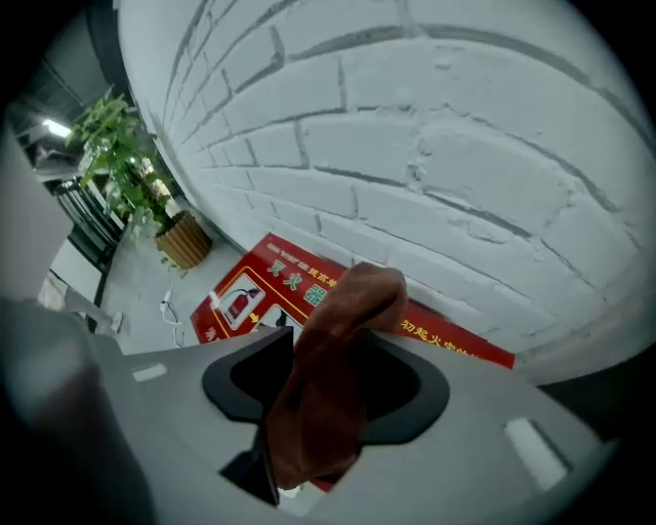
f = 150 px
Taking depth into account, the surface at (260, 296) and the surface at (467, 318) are 28.5 cm apart.
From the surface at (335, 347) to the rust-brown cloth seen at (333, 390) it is 3.0 cm.
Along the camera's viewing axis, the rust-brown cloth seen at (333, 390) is 8.0 cm out.
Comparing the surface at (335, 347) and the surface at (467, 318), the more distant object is the surface at (467, 318).
